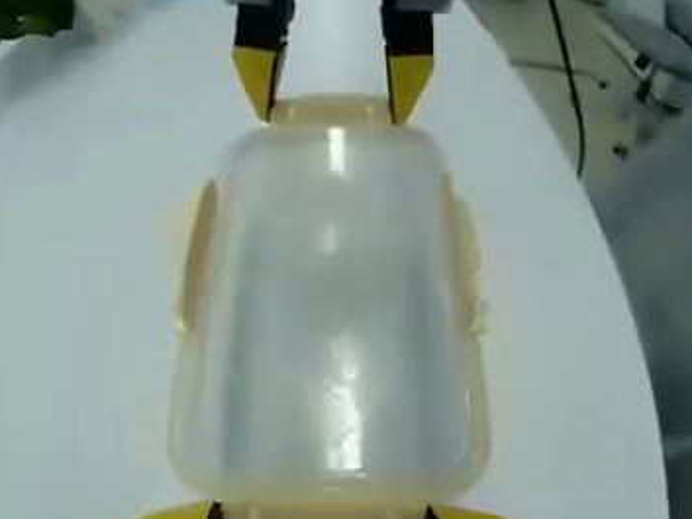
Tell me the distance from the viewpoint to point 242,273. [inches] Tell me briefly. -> Maybe 8.2 inches.
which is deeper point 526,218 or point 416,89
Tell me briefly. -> Point 526,218 is the farther one.
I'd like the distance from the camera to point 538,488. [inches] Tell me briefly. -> I'd estimate 7.0 inches.
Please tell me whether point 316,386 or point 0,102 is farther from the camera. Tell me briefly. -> I think point 0,102.
